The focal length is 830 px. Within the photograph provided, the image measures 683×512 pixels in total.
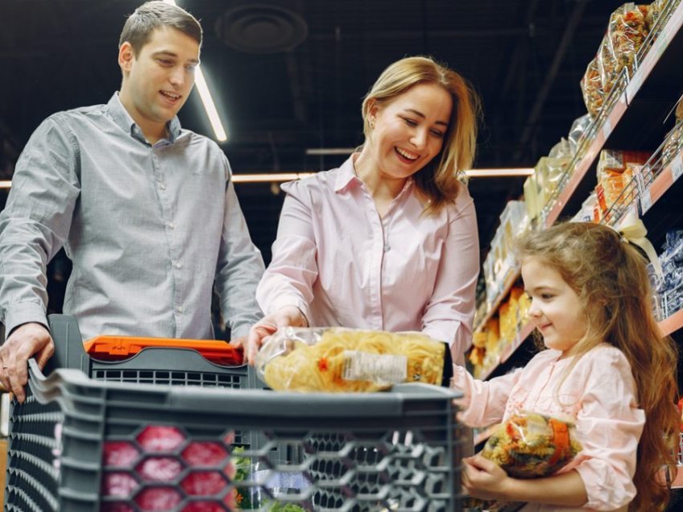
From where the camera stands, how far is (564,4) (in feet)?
28.0

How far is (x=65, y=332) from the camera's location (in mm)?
1416

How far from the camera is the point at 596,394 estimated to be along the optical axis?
1.59 meters

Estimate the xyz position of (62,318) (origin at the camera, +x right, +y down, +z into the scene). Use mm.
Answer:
(-476, 106, 1422)

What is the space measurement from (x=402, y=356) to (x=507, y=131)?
1079 centimetres

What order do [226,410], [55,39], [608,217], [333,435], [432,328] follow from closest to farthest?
[226,410] → [333,435] → [432,328] → [608,217] → [55,39]

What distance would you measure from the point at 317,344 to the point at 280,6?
6311 millimetres

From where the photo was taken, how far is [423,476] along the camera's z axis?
2.69ft

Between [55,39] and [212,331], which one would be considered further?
[55,39]

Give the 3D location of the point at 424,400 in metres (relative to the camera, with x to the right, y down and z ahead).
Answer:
(0.08, 0.14, 0.83)

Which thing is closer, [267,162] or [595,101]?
[595,101]

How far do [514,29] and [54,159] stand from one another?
7.59 meters

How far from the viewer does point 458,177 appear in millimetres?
2074

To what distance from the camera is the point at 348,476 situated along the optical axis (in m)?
0.77

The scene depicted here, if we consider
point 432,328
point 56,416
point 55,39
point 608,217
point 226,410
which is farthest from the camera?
point 55,39

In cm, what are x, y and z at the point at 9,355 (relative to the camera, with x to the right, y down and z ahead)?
(-56, 17, 140)

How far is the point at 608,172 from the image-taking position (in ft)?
9.97

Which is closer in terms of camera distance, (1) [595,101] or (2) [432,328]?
(2) [432,328]

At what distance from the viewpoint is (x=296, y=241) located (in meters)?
1.88

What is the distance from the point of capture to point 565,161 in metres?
4.04

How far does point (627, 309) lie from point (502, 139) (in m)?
9.94

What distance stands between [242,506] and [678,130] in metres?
1.75

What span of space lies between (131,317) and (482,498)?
84 cm
